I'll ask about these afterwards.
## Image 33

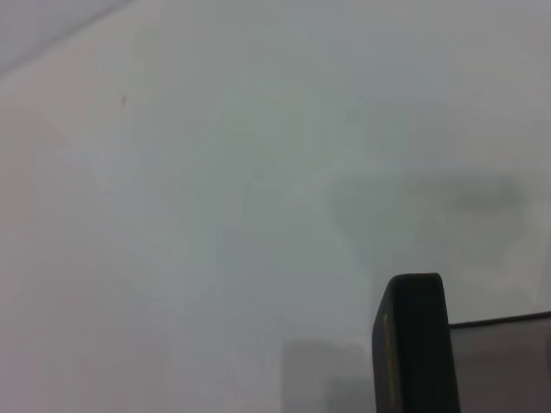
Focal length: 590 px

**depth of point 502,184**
Its depth is about 13 in.

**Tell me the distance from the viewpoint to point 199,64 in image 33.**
15 in, roughly.

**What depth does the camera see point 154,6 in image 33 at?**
Approximately 16 in.

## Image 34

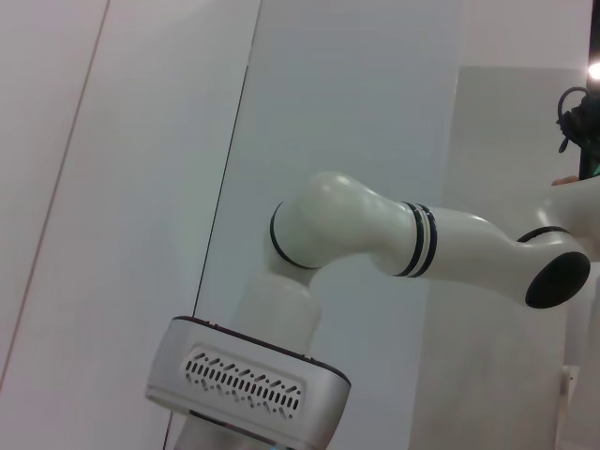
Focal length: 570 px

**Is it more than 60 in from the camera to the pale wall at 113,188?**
no

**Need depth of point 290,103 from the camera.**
The depth is 41 in.

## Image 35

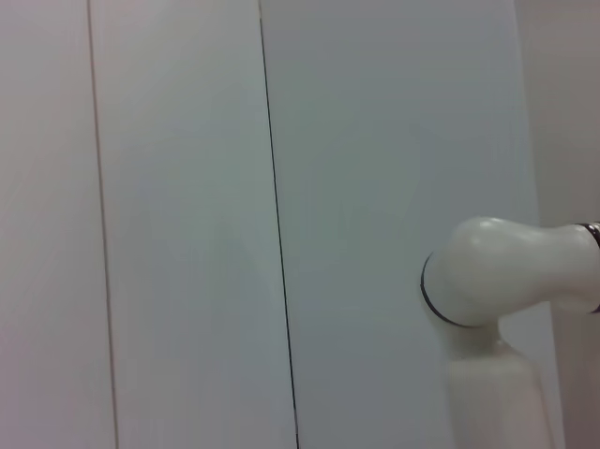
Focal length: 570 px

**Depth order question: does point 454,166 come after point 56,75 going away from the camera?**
yes

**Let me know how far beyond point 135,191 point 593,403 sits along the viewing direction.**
33 in behind.

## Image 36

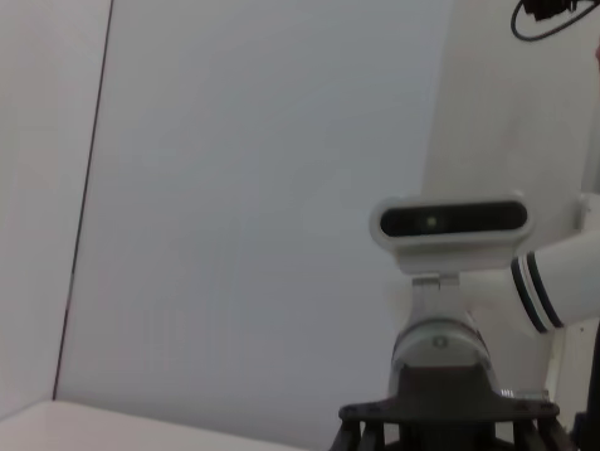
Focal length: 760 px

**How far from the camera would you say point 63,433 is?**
Its depth is about 32 in.

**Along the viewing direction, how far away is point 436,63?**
Roughly 34 in.

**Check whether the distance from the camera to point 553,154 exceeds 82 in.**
no

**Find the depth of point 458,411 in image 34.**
61 in from the camera.

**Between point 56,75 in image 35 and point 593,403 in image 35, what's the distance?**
Close to 57 in.

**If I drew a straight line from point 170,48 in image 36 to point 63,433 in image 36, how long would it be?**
It's about 17 in.

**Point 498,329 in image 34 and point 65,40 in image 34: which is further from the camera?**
The more distant is point 498,329 in image 34.

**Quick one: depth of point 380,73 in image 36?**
Depth: 34 in.

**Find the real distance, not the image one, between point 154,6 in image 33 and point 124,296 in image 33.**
Straight line: 9 in.

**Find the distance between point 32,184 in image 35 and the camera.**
I'd say 19 in.

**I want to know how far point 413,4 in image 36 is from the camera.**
It's about 34 in away.

